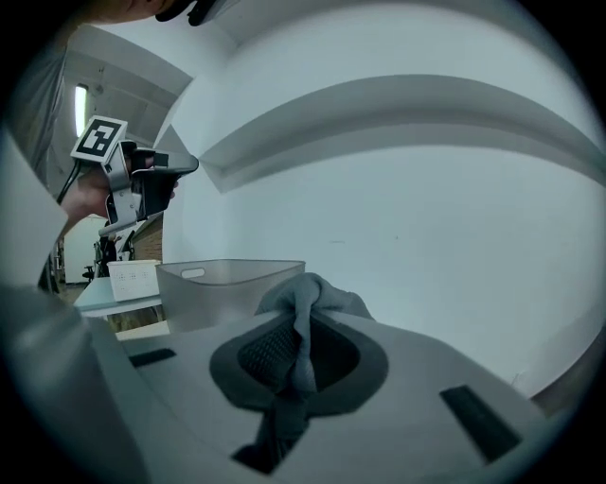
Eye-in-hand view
Operator: What distance is pixel (346, 245) from the camera at? (in cm)
Robot: ~42.3 cm
Operator: Find the depth of pixel (358, 135). (in cm)
Robot: ~39.8 cm
Operator: Report the depth difference of pixel (235, 184) with respect to pixel (350, 342). (in cm)
Robot: ~56.2 cm
